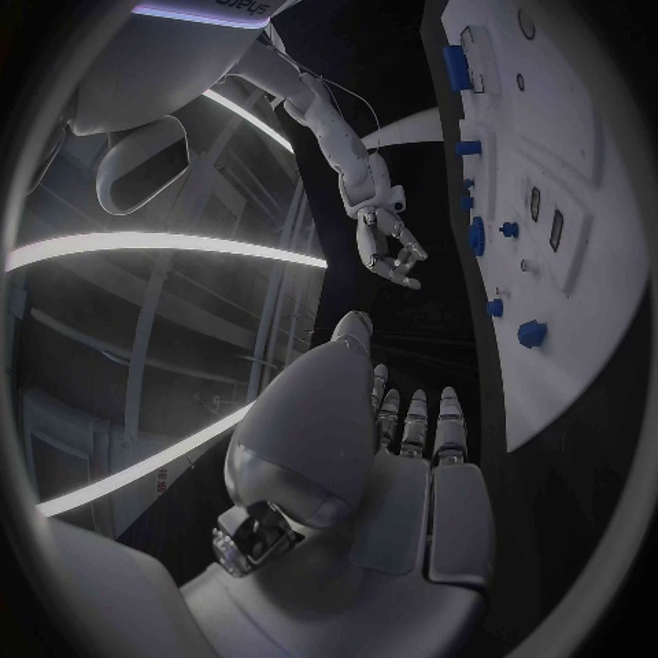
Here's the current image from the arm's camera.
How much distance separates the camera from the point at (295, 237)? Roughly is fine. 274 cm
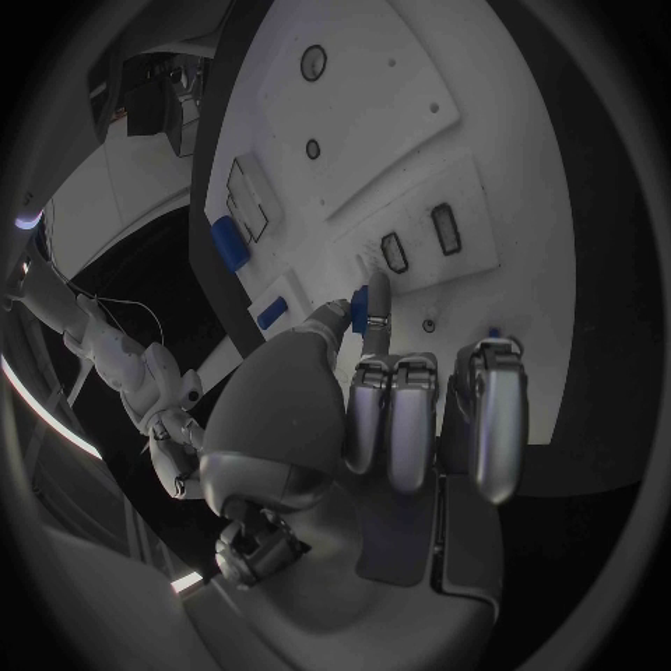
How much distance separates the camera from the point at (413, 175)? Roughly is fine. 9 cm
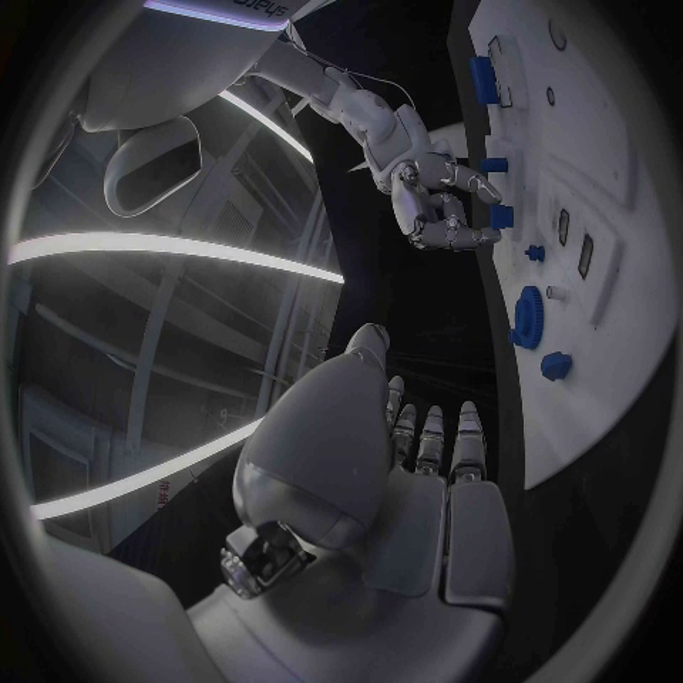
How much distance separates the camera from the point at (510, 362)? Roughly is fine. 26 cm
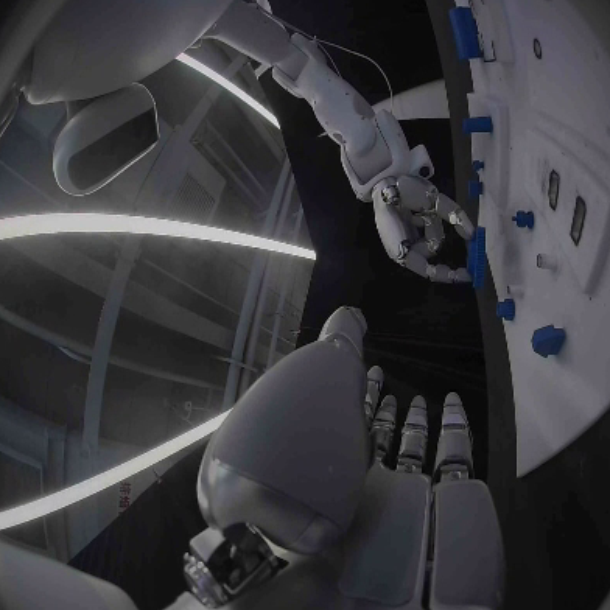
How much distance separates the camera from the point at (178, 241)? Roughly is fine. 199 cm
